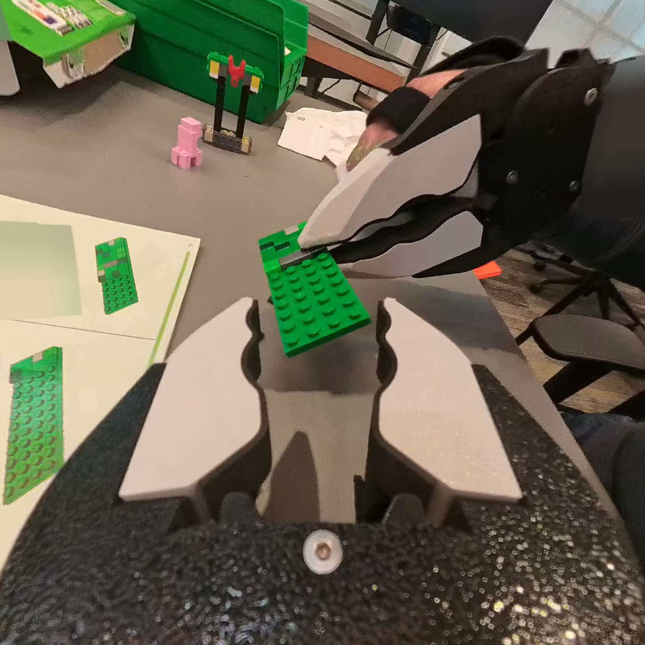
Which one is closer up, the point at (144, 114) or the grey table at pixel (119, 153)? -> I'd say the grey table at pixel (119, 153).
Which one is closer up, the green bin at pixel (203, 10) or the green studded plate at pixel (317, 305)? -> I'd say the green studded plate.
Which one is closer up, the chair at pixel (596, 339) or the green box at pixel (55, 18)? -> I'd say the green box.
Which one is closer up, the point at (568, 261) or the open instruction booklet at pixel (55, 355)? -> I'd say the open instruction booklet at pixel (55, 355).
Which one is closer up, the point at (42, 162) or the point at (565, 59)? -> I'd say the point at (565, 59).
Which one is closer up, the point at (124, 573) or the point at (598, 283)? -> I'd say the point at (124, 573).
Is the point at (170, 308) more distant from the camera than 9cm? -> Yes
